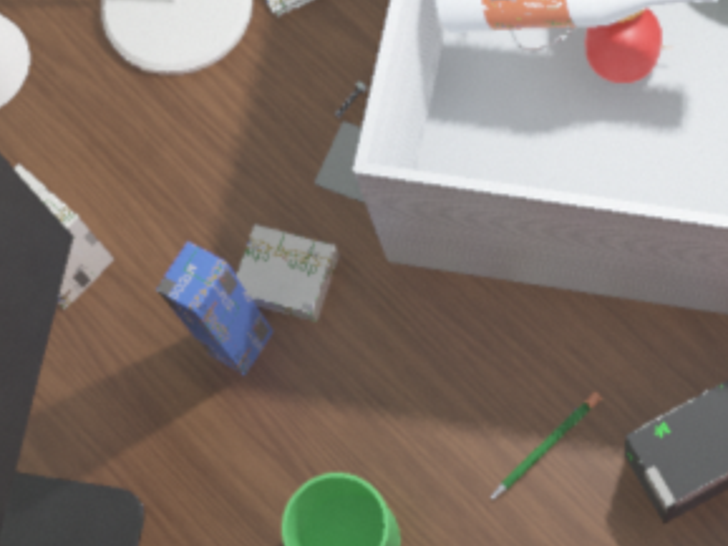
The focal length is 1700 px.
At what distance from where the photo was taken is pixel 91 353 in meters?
1.55

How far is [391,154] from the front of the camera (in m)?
1.43

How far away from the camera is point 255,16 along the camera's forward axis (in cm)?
163.5

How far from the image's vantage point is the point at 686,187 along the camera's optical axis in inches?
59.72

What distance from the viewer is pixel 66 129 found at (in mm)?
1623

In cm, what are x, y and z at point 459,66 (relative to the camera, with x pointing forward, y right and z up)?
(158.5, 9.0, 19.3)

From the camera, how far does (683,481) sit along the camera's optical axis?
4.449 ft

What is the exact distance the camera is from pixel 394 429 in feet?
4.88

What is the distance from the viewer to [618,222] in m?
1.31

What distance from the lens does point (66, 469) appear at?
4.976ft
